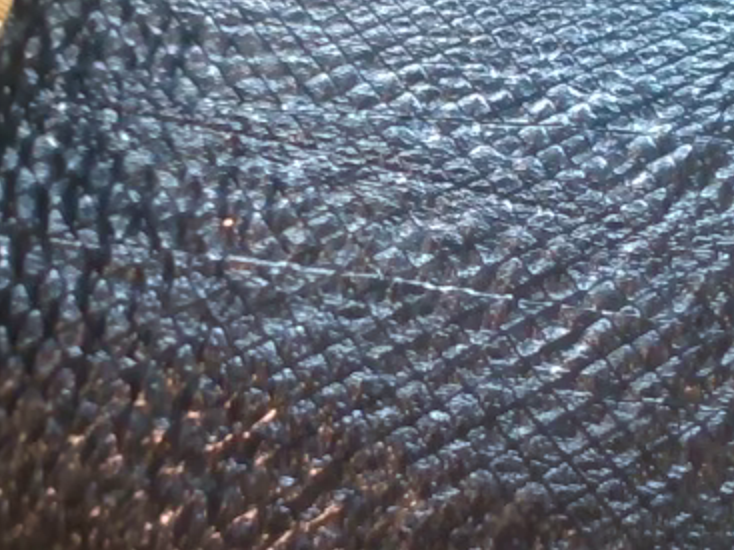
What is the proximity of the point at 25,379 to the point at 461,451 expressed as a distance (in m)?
0.10

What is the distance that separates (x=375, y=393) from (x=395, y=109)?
0.09m

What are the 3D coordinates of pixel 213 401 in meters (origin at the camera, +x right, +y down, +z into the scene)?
(-0.035, 0.029, 0.279)

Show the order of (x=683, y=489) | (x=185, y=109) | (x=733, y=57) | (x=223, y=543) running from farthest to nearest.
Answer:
(x=733, y=57) → (x=185, y=109) → (x=683, y=489) → (x=223, y=543)

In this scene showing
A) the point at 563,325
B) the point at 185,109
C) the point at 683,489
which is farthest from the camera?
the point at 185,109

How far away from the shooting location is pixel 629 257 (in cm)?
32.1

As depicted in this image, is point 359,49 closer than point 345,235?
No

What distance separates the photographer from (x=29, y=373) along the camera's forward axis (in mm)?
276

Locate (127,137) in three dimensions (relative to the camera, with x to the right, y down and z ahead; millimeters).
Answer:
(-64, -37, 322)

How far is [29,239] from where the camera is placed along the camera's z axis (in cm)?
29.8

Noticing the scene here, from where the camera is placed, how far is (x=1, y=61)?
1.097 ft

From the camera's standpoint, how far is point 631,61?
0.36 m

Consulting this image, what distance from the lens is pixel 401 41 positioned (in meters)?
0.36

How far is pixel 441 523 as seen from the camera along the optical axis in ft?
0.89

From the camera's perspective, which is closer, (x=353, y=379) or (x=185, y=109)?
(x=353, y=379)

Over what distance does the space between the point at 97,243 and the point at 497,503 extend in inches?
4.55

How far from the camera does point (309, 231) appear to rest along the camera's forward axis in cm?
31.1

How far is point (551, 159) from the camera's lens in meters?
0.34

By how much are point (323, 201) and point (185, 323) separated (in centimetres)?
5.2

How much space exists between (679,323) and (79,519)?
0.508 ft

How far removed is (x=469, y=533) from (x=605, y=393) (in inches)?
2.03

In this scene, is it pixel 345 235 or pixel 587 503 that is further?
pixel 345 235

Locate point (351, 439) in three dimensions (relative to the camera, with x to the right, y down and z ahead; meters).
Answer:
(-0.004, 0.038, 0.279)
